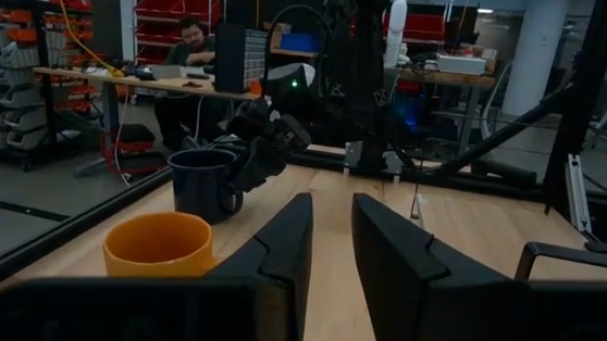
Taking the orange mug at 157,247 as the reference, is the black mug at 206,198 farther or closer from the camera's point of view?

Farther.

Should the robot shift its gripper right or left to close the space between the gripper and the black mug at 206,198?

Left.

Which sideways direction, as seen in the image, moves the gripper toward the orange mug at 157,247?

Left.

